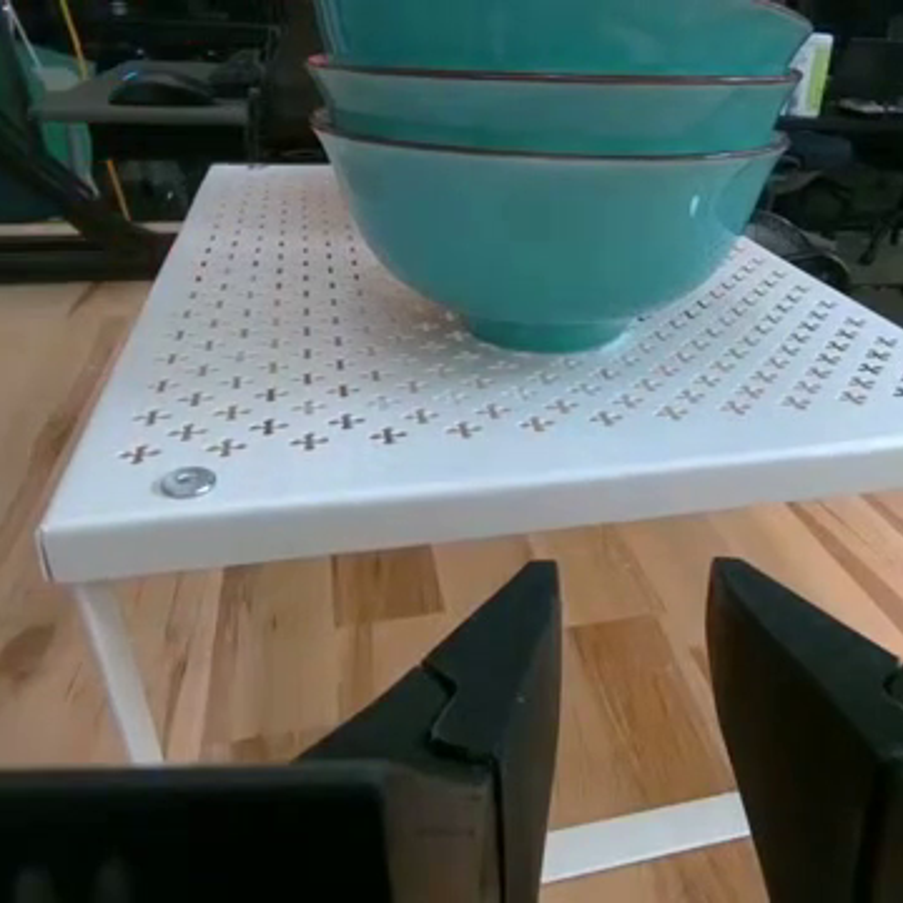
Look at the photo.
(1) Give the straight-line distance between the top bowl at (502, 36) and the tool tip. I need it in cm. No need to be exact. Digits only.
Solution: 11
